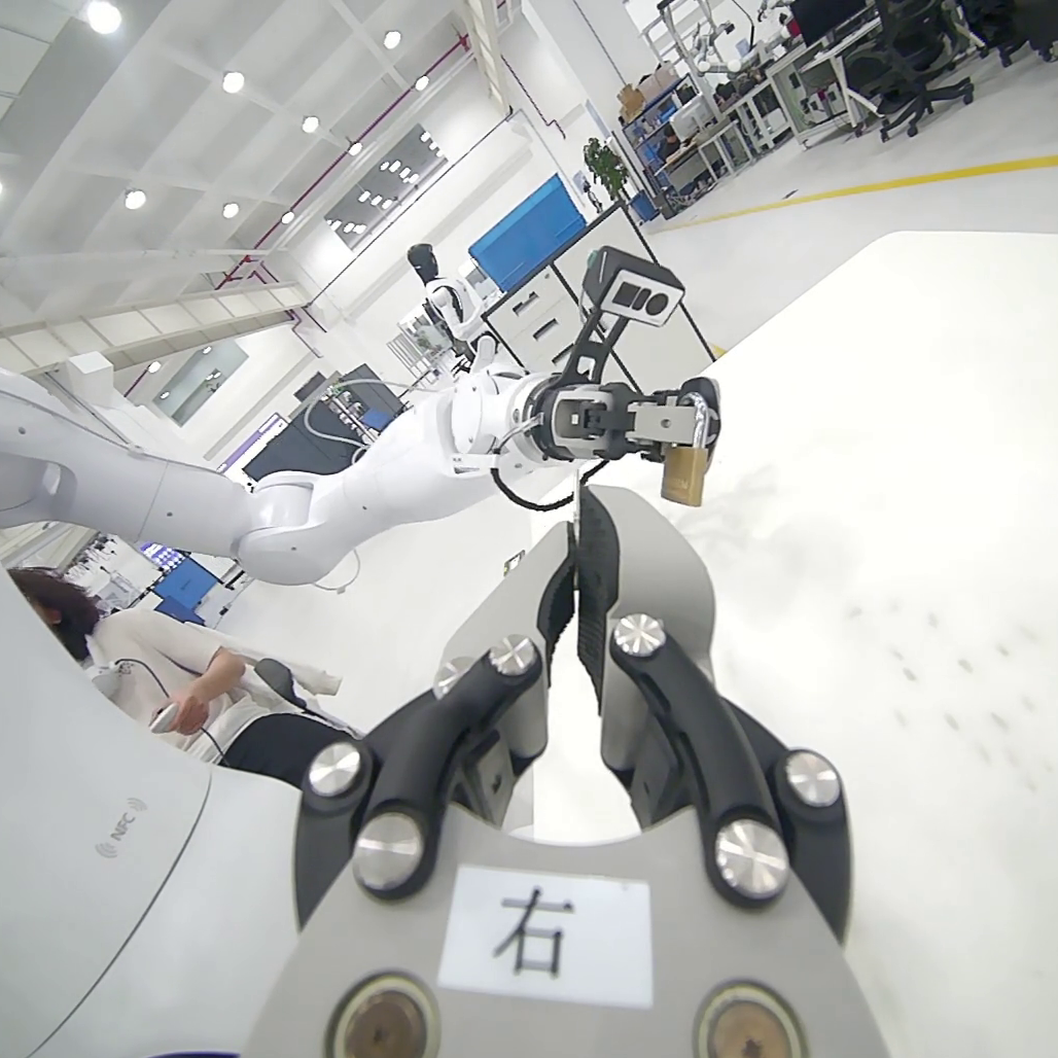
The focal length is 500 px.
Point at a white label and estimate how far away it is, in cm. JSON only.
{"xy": [525, 933], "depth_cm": 6.2}
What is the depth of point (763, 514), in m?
0.405
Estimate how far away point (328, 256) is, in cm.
616.8
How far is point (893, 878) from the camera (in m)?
0.200
